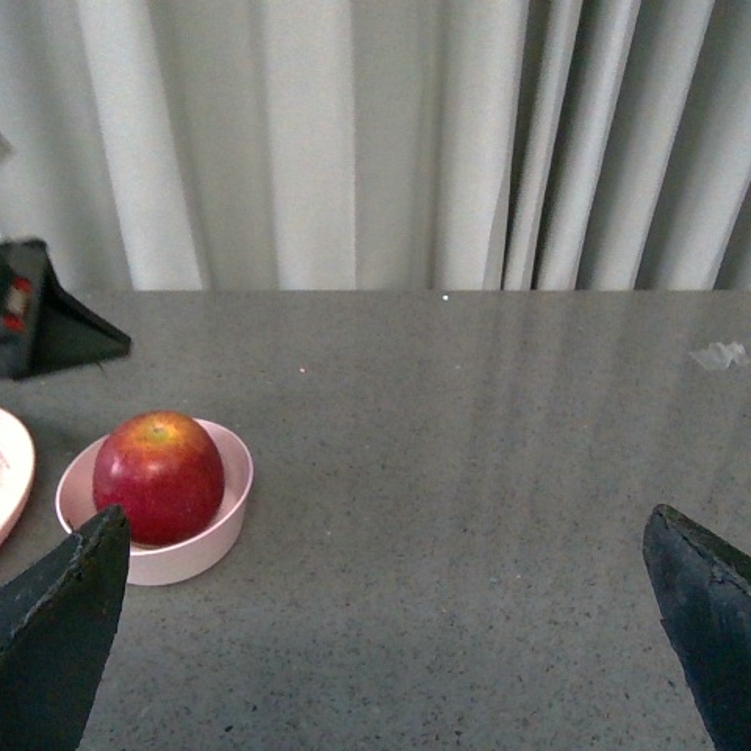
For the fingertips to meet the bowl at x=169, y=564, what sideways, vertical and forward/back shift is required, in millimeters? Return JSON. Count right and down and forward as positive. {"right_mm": -102, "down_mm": 196, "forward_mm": 178}
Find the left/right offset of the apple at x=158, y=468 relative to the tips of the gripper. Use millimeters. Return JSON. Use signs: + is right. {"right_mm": -107}
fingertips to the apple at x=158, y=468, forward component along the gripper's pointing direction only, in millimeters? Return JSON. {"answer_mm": 201}
